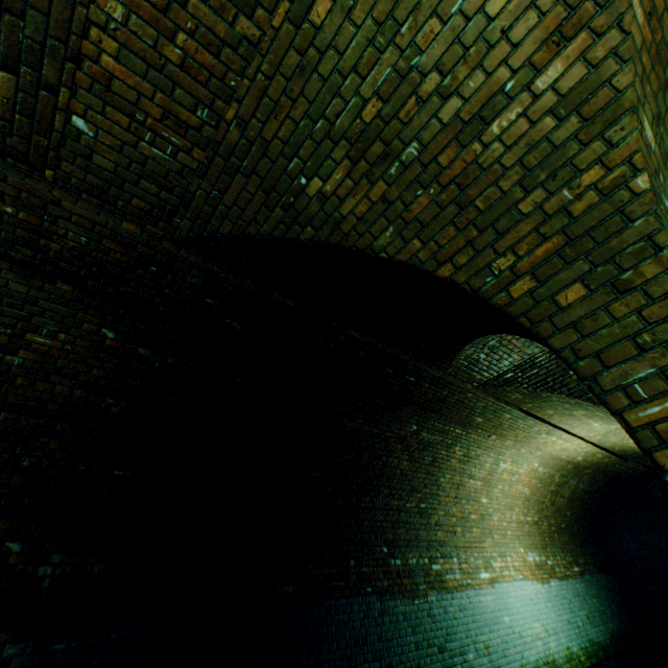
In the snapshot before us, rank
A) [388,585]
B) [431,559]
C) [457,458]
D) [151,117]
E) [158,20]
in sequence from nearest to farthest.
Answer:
[158,20]
[151,117]
[388,585]
[431,559]
[457,458]

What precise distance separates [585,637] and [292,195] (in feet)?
39.8

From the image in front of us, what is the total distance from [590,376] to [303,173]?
220cm

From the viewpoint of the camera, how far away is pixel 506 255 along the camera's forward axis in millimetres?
2010

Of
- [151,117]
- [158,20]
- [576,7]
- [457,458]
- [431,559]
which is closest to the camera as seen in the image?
[576,7]

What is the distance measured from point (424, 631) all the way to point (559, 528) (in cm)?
722

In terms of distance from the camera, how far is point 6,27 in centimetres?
182

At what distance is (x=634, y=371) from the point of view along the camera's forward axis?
1542 millimetres

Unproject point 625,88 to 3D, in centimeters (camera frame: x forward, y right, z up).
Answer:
(162, 142, 120)

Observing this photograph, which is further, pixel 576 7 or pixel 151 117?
pixel 151 117

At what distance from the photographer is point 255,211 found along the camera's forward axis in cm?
271

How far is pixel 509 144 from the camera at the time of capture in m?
1.92

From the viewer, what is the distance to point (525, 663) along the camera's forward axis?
21.3 feet

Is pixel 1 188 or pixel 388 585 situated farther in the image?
pixel 388 585

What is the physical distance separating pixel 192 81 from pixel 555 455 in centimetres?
1079

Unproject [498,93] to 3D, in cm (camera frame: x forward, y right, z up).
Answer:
(188, 93, 136)

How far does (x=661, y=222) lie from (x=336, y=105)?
1.90m

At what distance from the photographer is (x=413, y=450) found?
6.46 m

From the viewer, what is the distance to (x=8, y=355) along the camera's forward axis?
3.25 metres

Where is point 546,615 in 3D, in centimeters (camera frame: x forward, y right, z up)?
(774, 492, -652)

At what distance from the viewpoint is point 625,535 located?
11.9 metres

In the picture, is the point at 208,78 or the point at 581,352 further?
the point at 208,78

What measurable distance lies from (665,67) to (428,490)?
6.86 metres
